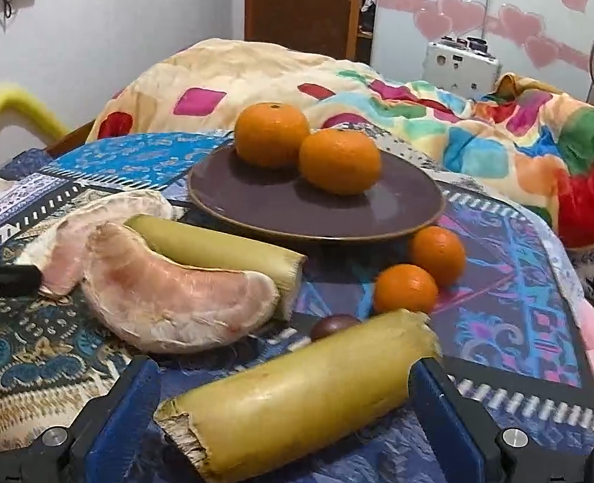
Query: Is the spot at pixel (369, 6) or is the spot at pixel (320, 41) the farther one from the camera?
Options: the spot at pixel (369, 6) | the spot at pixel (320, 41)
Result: the spot at pixel (320, 41)
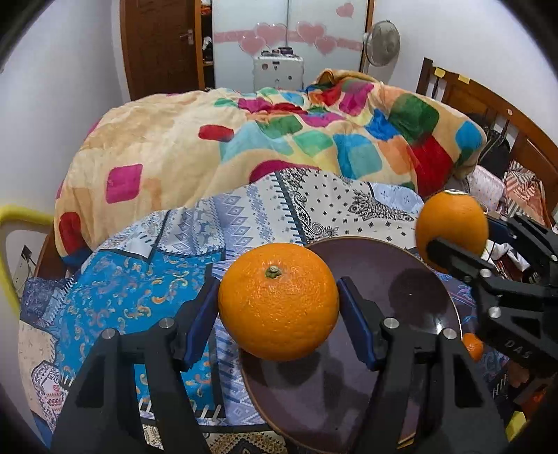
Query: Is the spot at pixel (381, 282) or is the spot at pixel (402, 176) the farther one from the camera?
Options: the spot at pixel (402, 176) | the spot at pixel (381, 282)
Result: the spot at pixel (402, 176)
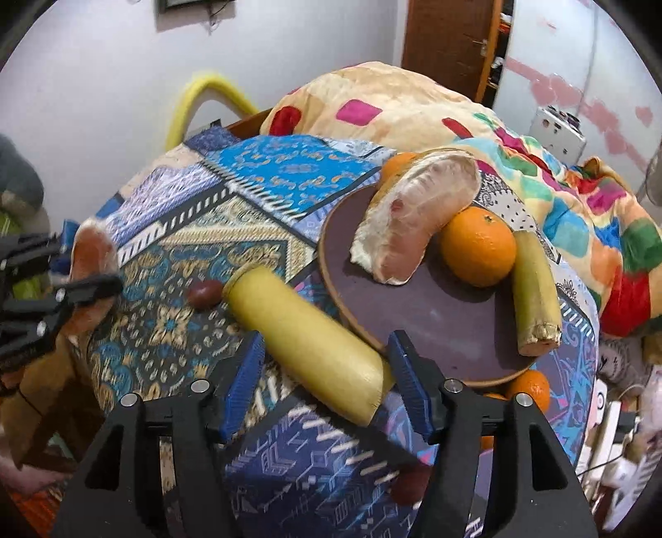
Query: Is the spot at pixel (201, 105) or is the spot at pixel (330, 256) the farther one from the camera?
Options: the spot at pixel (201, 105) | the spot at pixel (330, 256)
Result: the spot at pixel (201, 105)
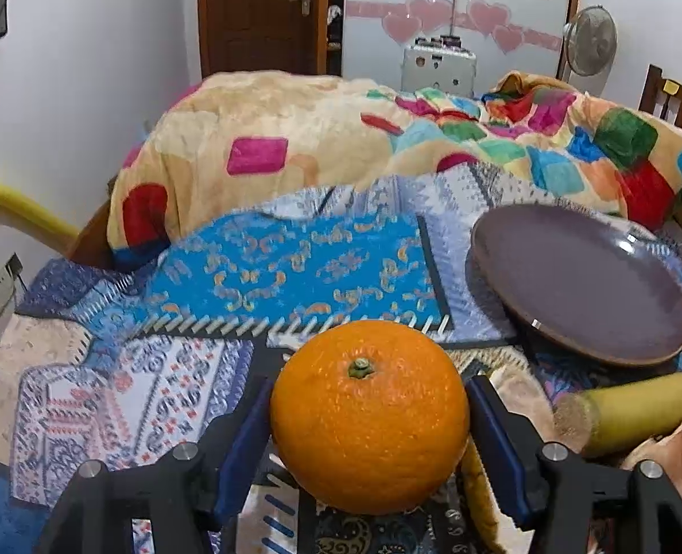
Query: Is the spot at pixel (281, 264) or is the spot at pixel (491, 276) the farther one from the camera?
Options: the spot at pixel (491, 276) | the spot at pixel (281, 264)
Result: the spot at pixel (281, 264)
